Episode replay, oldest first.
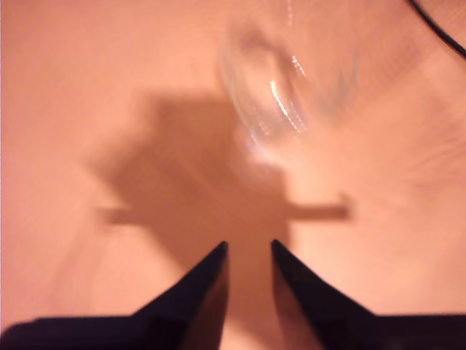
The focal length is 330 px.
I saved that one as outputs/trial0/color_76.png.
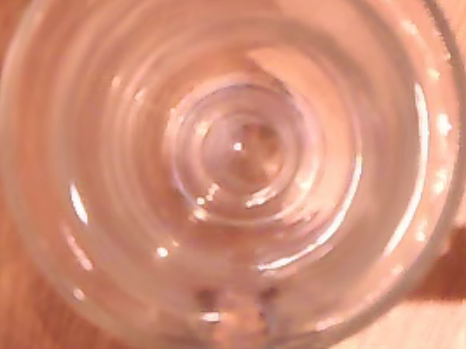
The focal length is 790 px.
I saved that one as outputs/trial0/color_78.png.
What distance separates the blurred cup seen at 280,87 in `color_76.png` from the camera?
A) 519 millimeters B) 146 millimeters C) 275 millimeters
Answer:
C) 275 millimeters
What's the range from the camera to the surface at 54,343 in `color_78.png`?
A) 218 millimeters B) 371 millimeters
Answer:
A) 218 millimeters
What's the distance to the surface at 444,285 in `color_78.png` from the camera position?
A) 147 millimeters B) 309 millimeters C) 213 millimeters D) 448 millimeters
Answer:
C) 213 millimeters
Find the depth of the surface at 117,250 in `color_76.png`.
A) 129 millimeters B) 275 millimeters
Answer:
B) 275 millimeters
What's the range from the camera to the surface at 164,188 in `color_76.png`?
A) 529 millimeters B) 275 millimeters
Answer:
B) 275 millimeters
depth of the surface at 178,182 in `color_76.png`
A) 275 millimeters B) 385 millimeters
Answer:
A) 275 millimeters
